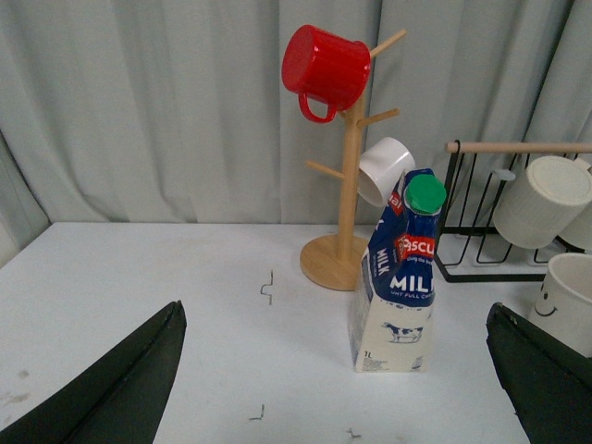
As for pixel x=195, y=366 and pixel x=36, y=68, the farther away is pixel x=36, y=68.
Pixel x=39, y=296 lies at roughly 48.0 cm from the camera.
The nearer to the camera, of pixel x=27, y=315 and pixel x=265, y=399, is pixel x=265, y=399.
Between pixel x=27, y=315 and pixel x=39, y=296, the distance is 3.6 cm.
